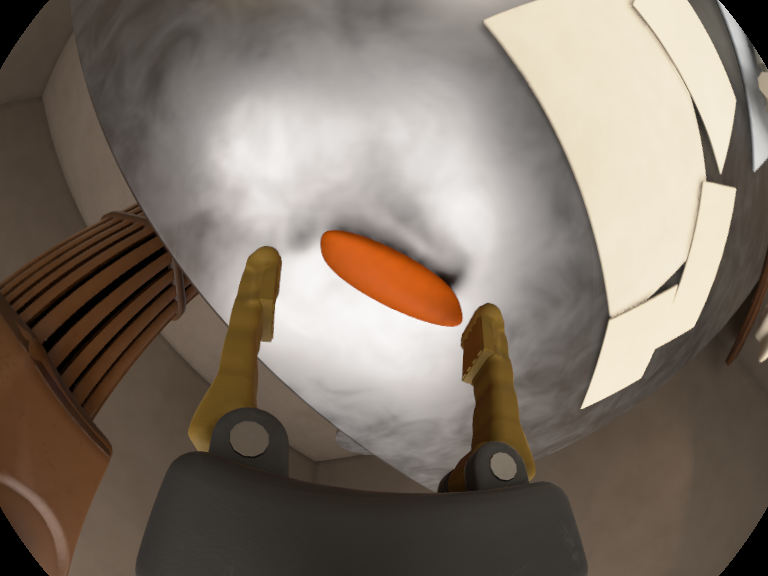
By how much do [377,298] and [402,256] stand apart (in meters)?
0.027

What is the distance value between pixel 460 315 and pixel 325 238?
90mm

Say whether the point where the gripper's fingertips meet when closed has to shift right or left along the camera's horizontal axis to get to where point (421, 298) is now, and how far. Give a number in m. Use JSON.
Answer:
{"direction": "right", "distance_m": 0.023}

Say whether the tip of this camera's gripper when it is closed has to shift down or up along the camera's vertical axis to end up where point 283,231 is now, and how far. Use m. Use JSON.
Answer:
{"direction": "up", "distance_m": 0.038}

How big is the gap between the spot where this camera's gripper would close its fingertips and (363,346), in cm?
6.5

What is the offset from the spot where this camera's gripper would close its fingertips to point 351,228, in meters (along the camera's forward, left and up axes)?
(0.008, 0.015, 0.038)

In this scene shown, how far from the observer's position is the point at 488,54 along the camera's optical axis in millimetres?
93

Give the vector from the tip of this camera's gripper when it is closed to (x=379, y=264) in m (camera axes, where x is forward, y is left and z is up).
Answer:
(-0.002, 0.000, 0.017)

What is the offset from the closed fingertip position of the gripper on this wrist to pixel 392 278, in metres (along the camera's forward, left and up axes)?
(0.001, -0.007, 0.010)

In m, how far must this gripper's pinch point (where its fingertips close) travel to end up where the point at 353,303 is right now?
0.037

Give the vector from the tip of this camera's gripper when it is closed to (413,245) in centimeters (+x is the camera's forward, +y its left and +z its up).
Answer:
(1.3, -1.9, 2.9)

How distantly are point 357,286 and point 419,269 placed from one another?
0.034 m

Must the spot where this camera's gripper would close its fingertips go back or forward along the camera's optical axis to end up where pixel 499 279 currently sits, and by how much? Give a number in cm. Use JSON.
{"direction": "forward", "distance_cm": 2.4}

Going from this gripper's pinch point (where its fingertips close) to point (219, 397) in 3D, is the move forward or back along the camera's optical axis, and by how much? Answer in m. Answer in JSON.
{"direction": "back", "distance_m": 0.082}

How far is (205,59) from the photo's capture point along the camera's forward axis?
0.087 meters

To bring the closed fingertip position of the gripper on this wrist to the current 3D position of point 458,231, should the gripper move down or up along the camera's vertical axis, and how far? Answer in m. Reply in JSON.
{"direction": "up", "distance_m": 0.037}

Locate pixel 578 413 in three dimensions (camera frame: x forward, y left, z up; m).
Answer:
(0.260, -0.259, -0.167)

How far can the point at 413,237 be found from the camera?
147mm

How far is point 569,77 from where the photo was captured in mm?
90

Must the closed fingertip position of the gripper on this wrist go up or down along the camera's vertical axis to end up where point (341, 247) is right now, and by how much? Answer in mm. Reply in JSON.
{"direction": "up", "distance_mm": 26}
